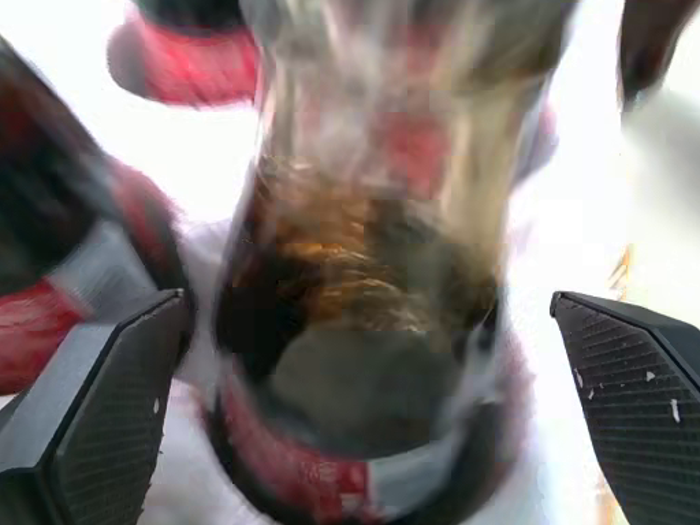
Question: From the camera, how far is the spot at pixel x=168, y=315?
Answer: The spot at pixel x=168, y=315 sits about 9.1cm away.

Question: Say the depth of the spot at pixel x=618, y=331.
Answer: The spot at pixel x=618, y=331 sits about 8.5cm away.

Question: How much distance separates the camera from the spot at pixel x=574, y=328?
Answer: 9.9cm or so.

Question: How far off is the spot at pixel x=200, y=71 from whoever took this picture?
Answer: It's 15.6cm away.

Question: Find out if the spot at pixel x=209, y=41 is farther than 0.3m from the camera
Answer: Nope.

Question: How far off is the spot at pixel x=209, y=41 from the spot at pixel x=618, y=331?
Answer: About 12.9cm.

